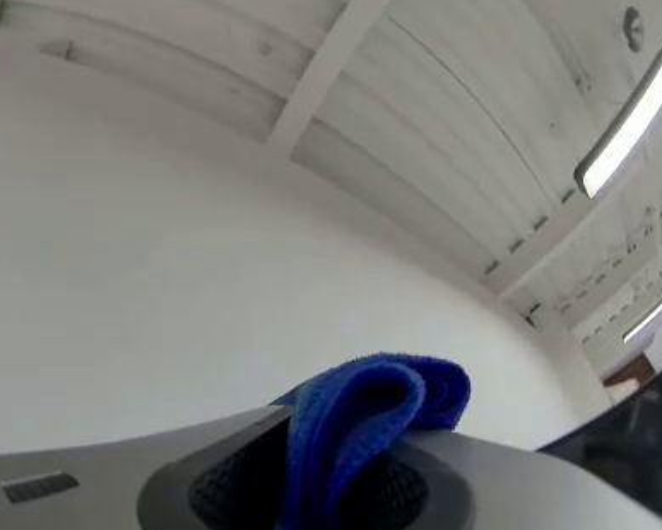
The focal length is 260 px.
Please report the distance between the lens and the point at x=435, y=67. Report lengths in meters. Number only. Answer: 0.995
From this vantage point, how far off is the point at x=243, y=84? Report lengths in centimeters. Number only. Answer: 97.8
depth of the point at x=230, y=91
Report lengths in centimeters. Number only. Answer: 98.4
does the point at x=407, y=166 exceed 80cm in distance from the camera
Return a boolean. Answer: True
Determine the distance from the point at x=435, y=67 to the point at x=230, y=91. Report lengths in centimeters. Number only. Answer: 93.9
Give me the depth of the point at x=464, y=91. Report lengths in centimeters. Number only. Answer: 106.9
